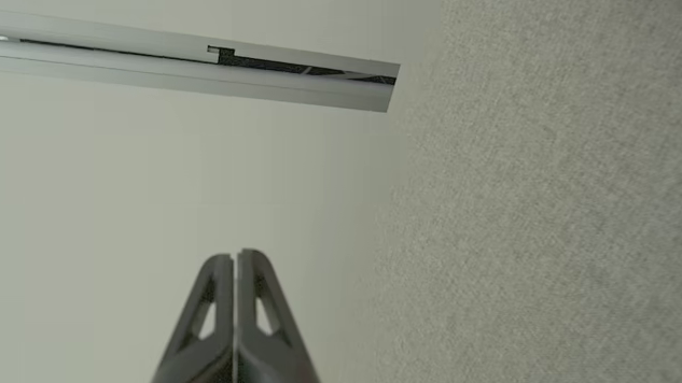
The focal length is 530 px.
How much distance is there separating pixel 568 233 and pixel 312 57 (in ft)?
1.74

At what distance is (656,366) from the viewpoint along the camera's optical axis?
0.16 metres

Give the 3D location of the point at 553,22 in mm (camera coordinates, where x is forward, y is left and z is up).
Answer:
(223, -78, 64)

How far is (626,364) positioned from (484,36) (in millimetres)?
162

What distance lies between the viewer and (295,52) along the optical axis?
26.59 inches

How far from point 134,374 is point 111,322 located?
111mm

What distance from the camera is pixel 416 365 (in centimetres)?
28.6

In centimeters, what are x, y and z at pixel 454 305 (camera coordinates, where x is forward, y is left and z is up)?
(26.0, -5.1, -5.3)

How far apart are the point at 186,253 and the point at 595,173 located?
0.64m

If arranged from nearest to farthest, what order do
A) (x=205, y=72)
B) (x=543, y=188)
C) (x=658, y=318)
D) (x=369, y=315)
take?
(x=658, y=318)
(x=543, y=188)
(x=369, y=315)
(x=205, y=72)

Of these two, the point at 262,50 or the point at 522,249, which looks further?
the point at 262,50

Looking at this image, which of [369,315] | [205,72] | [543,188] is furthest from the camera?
[205,72]

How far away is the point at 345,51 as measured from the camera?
2.291 feet

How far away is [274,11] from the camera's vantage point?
25.69 inches

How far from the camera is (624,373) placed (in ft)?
0.55

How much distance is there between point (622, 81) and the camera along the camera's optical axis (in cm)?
18.8

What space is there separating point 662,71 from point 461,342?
0.13 m

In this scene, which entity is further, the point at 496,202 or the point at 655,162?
the point at 496,202

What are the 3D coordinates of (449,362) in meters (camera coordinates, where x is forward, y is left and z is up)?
(0.254, -0.048, -0.078)

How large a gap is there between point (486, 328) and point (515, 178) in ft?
0.20

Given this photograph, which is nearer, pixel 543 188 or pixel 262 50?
pixel 543 188

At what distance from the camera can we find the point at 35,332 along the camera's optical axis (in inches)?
28.66

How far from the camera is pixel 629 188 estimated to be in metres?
0.18
